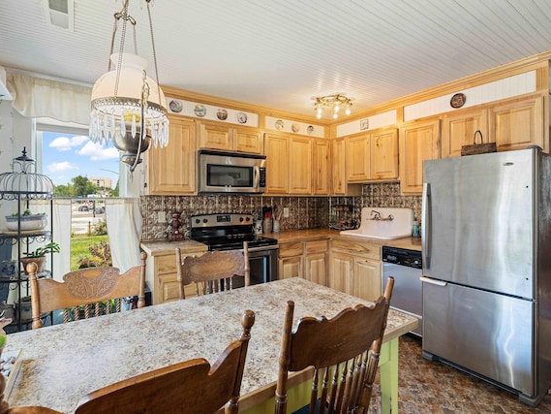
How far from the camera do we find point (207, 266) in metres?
1.87

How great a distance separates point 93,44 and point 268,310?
2.26 m

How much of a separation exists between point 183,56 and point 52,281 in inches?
72.2

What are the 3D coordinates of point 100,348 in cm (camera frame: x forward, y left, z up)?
(107, 60, -48)

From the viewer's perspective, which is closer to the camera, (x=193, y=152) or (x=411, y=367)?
(x=411, y=367)

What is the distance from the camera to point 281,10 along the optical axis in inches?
71.4

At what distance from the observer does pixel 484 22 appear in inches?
74.9

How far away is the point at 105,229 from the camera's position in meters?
3.12

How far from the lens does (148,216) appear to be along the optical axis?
3.23 meters

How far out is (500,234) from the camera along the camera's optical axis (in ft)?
6.68

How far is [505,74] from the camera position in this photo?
8.23 ft

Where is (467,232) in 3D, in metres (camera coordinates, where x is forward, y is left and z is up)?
(2.21, -1.43, -0.19)

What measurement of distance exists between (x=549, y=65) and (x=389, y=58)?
1.24 metres

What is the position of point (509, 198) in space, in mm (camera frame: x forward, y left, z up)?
(1991, -1585, 59)

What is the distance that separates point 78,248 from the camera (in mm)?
3008

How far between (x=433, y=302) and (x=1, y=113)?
398 centimetres

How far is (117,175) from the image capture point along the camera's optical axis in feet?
10.4

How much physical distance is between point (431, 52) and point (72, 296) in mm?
2799

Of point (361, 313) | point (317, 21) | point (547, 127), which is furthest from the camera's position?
point (547, 127)

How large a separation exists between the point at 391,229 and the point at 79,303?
321 centimetres

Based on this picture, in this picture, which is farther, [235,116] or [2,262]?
[235,116]

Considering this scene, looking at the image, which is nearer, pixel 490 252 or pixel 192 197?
pixel 490 252

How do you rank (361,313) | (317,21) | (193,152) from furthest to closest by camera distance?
(193,152)
(317,21)
(361,313)
